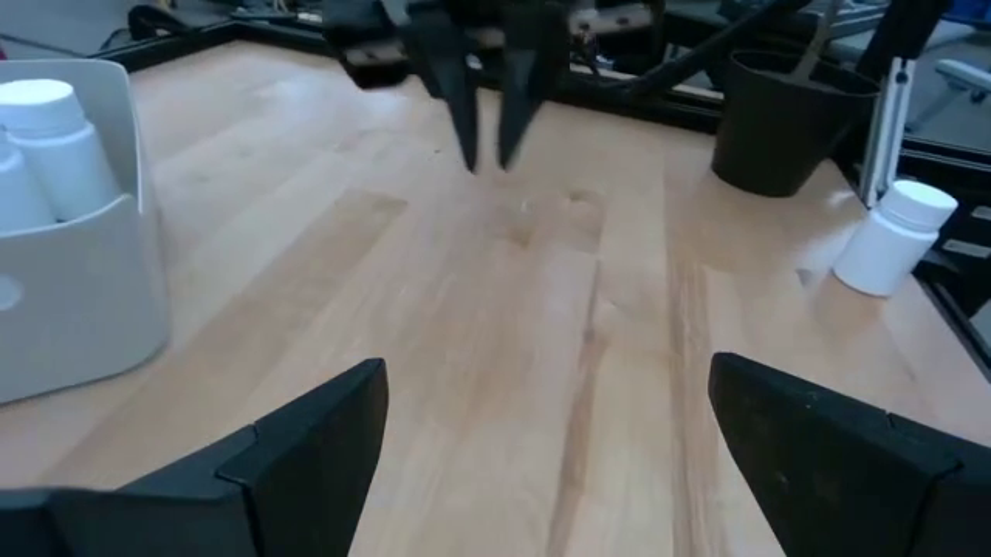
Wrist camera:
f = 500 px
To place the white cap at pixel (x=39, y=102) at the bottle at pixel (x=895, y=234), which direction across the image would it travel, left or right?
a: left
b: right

b

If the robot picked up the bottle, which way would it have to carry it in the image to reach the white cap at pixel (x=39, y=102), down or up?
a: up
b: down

a

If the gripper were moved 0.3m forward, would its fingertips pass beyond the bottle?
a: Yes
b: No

a

